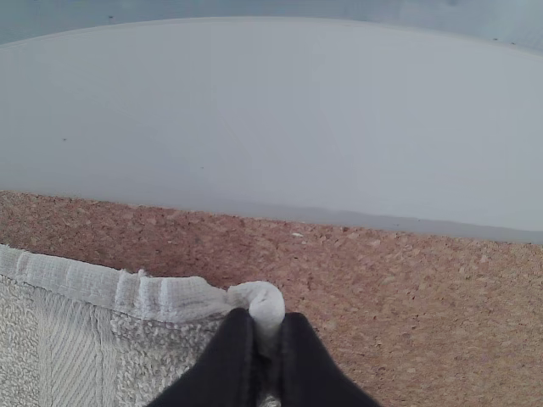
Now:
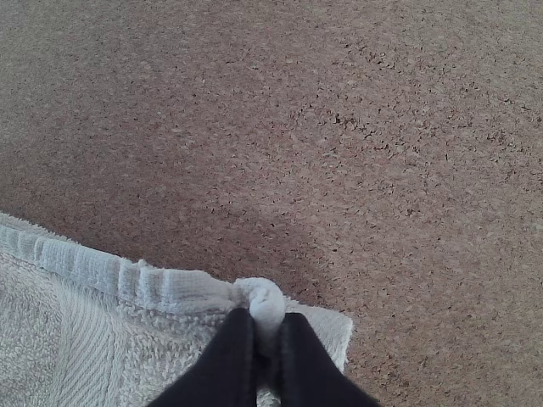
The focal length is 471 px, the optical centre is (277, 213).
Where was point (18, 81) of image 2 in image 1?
out of view
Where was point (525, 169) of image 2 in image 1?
out of view
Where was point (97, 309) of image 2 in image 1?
moved
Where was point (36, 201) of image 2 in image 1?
out of view
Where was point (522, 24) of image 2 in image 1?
out of view
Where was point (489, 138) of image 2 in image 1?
out of view
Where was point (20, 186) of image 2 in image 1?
out of view
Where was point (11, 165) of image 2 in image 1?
out of view
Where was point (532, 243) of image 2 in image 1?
out of view
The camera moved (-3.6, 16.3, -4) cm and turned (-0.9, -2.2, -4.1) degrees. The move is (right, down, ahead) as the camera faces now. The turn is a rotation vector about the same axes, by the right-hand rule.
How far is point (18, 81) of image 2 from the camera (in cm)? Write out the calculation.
In image 1: out of view, so can't triangulate
Estimated depth ≈ 16.4 cm
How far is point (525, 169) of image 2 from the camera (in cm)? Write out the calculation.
In image 1: out of view, so can't triangulate
Estimated depth ≈ 13.1 cm
